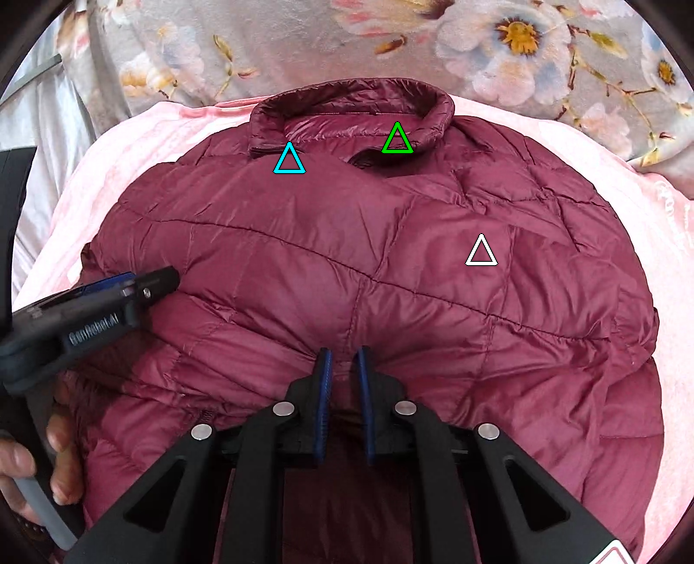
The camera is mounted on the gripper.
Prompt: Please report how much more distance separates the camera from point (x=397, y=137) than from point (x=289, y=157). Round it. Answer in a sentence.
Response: The front-to-back separation from point (x=289, y=157) back to point (x=397, y=137) is 2 in.

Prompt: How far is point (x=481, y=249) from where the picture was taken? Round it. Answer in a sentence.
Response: From the lens, point (x=481, y=249) is about 5 in away.

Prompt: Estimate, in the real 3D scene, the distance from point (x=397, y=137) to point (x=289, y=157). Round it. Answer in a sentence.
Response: Point (x=397, y=137) and point (x=289, y=157) are 5 in apart.

